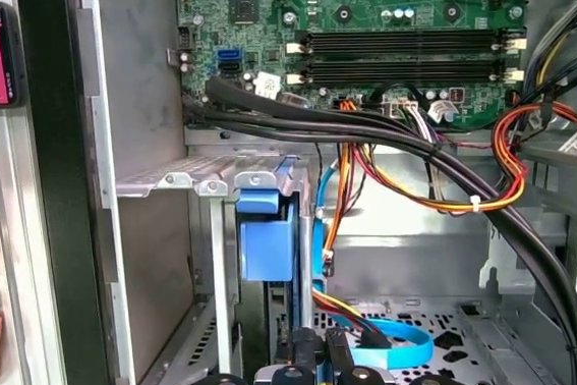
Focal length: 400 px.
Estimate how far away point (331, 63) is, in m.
0.29
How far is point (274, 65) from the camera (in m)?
0.29
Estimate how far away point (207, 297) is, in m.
0.35
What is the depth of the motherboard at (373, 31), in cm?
27.8
